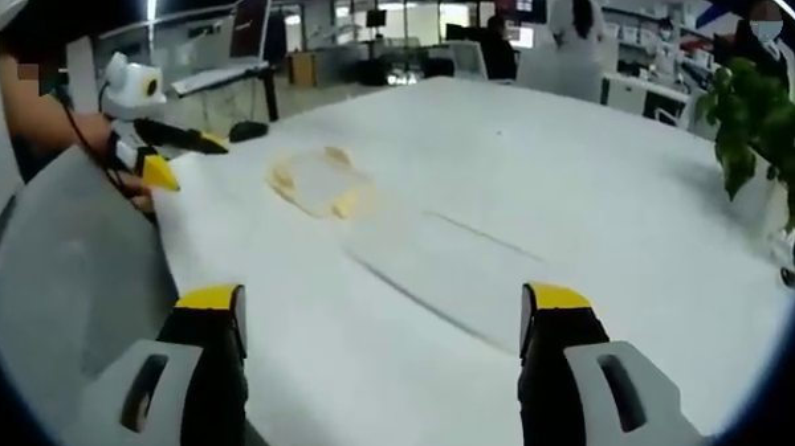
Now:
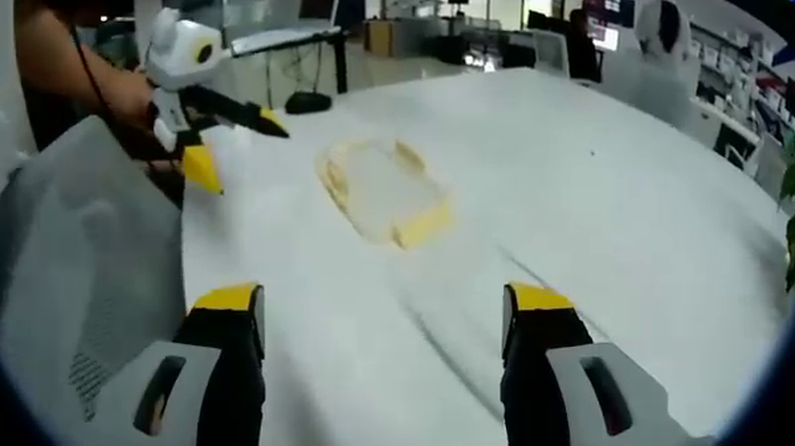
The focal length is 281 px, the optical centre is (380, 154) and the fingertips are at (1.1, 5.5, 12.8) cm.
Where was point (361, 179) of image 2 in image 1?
[302, 177]
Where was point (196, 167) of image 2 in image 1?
[156, 172]
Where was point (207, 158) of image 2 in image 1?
[165, 164]
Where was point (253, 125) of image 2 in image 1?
[197, 147]
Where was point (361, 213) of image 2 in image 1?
[305, 200]
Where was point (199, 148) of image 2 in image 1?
[157, 157]
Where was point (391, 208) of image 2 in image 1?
[331, 194]
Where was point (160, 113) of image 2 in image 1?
[121, 137]
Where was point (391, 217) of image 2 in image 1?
[331, 200]
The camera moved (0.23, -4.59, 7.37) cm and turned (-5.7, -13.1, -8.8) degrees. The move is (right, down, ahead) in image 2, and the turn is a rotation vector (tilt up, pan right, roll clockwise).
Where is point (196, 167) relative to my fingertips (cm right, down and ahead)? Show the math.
In image 1: (156, 172)
Lens distortion: too large to triangulate
Depth by eye ≈ 21.0 cm
Right of the camera ≈ -16.3 cm
Down from the camera ≈ 1.2 cm
From the fingertips = (right, down, depth) - fingertips = (-16.3, 1.2, 21.0) - (1.1, 5.5, 12.8) = (-17.4, -4.3, 8.2) cm
Between the fingers? no
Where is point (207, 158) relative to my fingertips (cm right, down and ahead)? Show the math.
In image 1: (165, 164)
Lens distortion: too large to triangulate
Depth by eye ≈ 21.6 cm
Right of the camera ≈ -15.4 cm
Down from the camera ≈ 0.3 cm
From the fingertips = (right, down, depth) - fingertips = (-15.4, 0.3, 21.6) - (1.1, 5.5, 12.8) = (-16.5, -5.2, 8.8) cm
Between the fingers? no
